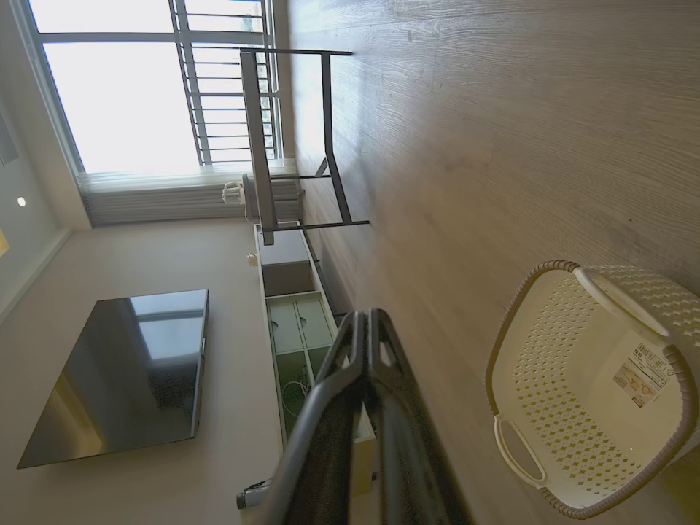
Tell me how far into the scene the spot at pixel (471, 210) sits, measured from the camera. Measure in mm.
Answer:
842
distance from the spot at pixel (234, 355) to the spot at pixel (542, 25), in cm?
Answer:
217.9
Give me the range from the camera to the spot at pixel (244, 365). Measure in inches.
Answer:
85.7
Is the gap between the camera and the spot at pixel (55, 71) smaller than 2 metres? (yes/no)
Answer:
No.
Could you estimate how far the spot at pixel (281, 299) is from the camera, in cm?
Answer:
201.0
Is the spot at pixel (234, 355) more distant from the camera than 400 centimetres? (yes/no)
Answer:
No.
